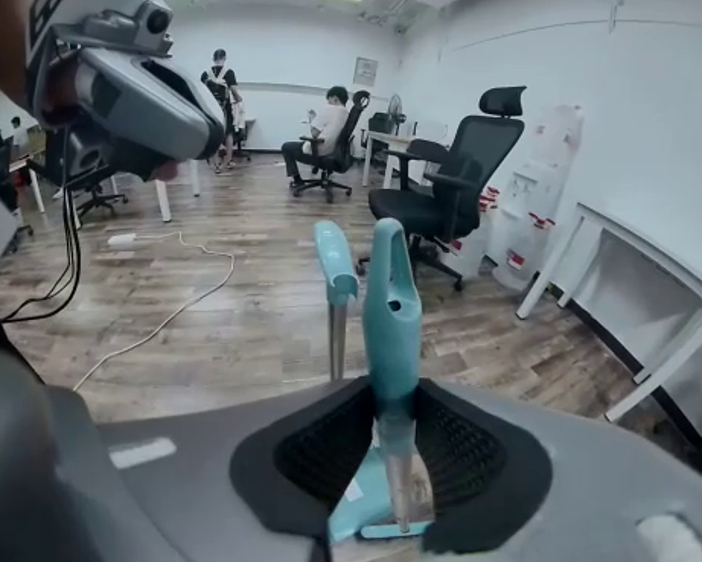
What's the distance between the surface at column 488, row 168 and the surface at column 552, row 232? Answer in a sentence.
Measured point to point, the surface at column 488, row 168 and the surface at column 552, row 232 are 83.8 cm apart.
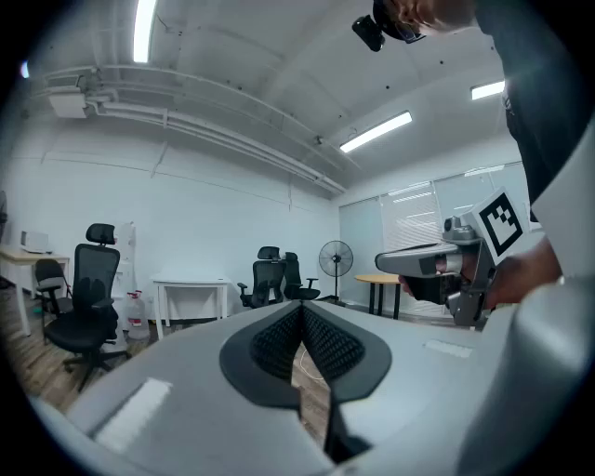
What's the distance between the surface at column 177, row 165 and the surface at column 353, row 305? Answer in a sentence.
Measured point to point, the surface at column 177, row 165 and the surface at column 353, row 305 are 407.6 cm apart.
